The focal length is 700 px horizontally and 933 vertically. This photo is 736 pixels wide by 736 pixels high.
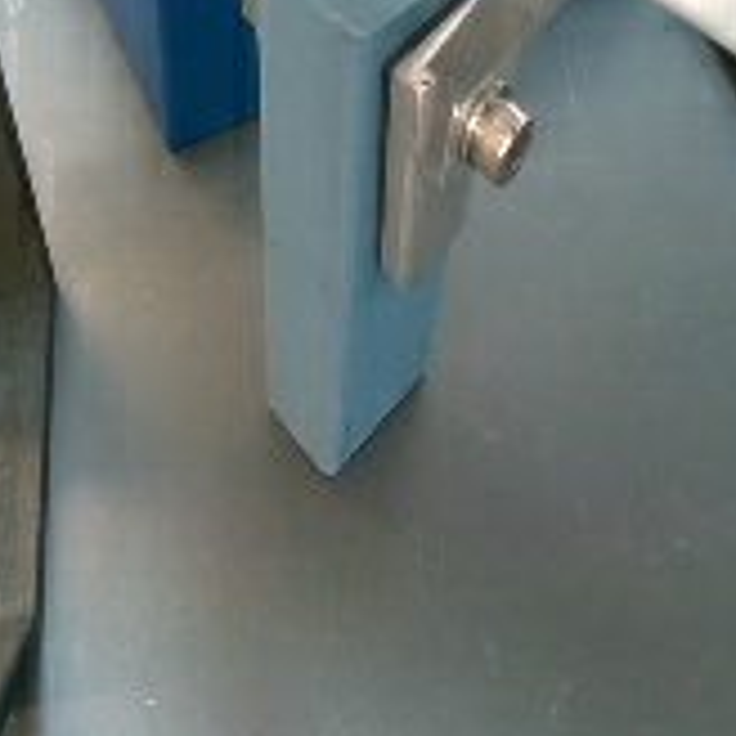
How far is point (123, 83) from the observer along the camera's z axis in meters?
0.234

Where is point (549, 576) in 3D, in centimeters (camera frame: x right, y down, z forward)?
(4.6, 4.0, 18.3)

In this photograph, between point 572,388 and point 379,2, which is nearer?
point 379,2

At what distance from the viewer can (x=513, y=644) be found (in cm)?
17.4

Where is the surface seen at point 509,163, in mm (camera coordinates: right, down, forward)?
(24, -26, 118)

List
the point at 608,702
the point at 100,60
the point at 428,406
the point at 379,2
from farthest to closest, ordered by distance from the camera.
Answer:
the point at 100,60, the point at 428,406, the point at 608,702, the point at 379,2

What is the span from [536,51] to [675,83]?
5.5cm

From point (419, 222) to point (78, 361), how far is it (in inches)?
4.20

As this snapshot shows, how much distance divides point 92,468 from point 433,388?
9.4cm

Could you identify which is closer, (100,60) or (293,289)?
(293,289)

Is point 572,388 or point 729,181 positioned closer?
point 572,388

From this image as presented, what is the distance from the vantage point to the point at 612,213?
0.789 feet

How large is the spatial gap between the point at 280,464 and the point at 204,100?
9.4 cm

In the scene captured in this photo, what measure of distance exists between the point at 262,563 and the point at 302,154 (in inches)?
3.13

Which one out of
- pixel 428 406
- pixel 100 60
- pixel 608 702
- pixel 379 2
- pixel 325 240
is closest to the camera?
pixel 379 2

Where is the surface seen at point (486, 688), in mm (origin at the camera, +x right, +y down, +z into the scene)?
(28, 56, 169)

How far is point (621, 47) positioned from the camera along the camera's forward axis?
0.921 feet

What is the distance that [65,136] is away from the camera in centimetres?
22.0

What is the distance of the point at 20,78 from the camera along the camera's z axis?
0.228 metres

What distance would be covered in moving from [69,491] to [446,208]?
107mm

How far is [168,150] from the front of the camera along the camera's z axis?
0.735ft

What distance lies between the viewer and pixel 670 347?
0.721 ft

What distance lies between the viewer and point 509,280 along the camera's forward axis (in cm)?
22.2
